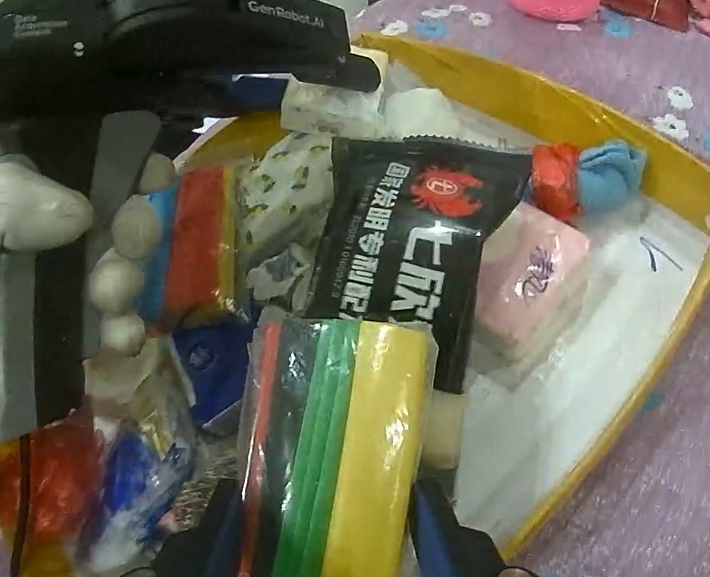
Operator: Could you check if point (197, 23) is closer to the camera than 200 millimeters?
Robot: Yes
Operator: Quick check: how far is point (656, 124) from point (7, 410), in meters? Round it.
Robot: 0.31 meters
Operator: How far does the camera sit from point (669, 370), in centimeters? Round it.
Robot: 14 centimeters
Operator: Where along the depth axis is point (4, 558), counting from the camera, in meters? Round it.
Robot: 0.17 meters
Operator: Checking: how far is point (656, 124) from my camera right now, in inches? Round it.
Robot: 8 inches
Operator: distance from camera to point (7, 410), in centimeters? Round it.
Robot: 10 centimeters
